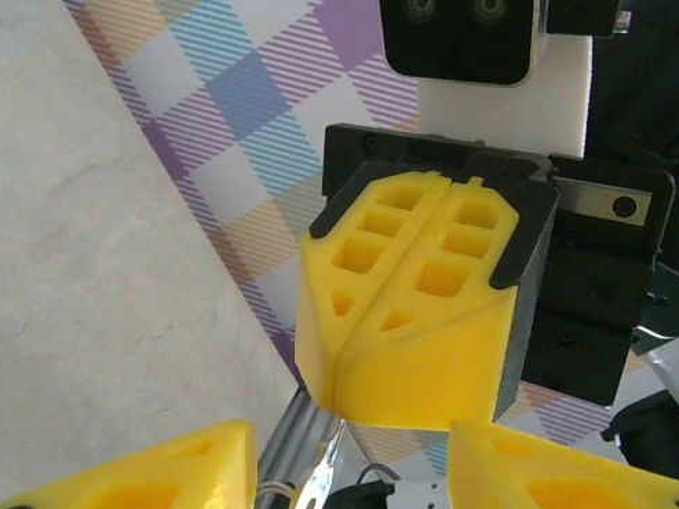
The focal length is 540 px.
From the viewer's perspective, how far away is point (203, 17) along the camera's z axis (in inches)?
27.59

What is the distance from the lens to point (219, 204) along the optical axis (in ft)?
2.519

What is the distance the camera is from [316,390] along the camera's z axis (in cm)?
10.7

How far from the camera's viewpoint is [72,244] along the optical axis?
1.614ft

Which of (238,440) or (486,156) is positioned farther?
(486,156)

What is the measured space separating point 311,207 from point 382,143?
0.583 m

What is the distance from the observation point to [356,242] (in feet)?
0.400

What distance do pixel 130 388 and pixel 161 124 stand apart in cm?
41.1

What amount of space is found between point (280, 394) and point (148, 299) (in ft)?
0.734

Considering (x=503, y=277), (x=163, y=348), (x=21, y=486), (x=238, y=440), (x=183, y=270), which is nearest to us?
(x=238, y=440)

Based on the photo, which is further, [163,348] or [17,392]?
[163,348]

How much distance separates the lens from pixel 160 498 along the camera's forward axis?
0.238 feet

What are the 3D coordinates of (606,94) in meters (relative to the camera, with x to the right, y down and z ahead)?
(0.099, -0.059, 0.196)

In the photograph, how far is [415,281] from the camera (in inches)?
4.35

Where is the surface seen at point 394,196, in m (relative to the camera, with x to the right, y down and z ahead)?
(0.014, -0.015, 0.135)

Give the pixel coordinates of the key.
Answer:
[321, 460]

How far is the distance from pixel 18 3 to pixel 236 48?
24.6 centimetres

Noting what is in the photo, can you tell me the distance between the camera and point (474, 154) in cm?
14.5
